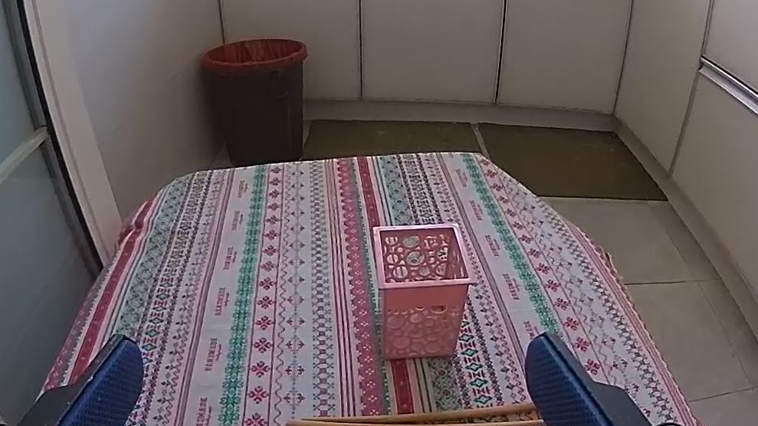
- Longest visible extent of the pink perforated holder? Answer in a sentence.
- The overall length of the pink perforated holder works out to 121 millimeters.
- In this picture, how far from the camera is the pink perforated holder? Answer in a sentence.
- The pink perforated holder sits 361 millimeters from the camera.
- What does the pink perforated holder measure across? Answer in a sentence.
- Edge to edge, the pink perforated holder spans 73 millimeters.
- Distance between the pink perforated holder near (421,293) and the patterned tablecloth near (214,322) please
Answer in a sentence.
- Going straight from the pink perforated holder to the patterned tablecloth covers 219 millimeters.
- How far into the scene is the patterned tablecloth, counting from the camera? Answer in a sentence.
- The z-distance from the camera to the patterned tablecloth is 460 millimeters.
